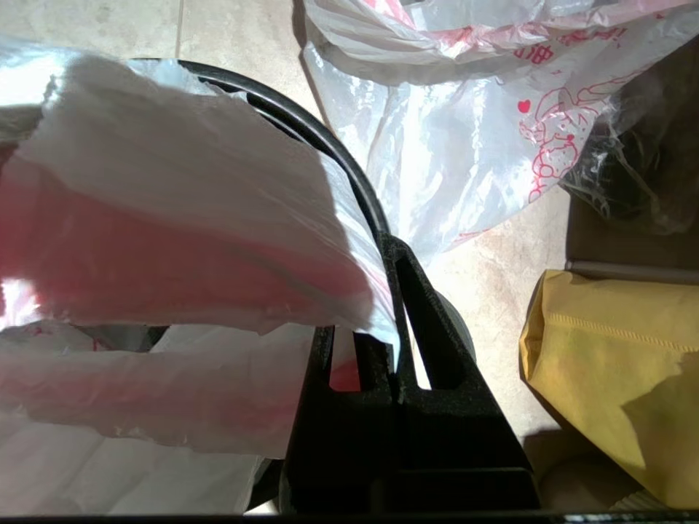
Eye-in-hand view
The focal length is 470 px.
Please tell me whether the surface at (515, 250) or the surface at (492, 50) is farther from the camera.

surface at (515, 250)

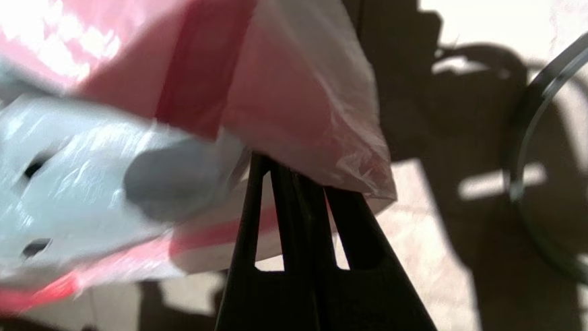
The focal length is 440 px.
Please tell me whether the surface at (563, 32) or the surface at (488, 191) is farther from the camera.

surface at (488, 191)

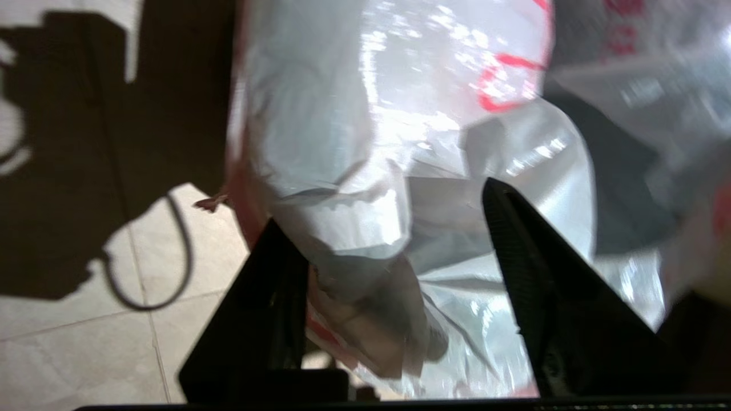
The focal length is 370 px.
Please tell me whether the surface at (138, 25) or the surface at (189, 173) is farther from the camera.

surface at (189, 173)

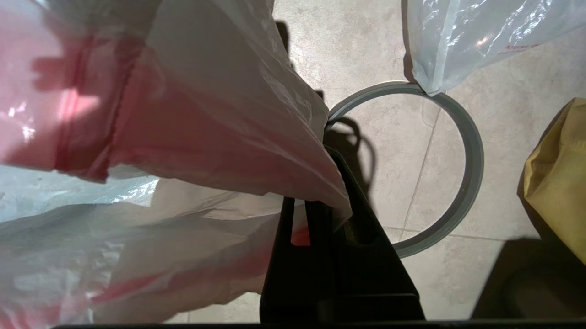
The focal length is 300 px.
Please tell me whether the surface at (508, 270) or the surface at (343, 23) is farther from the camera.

surface at (508, 270)

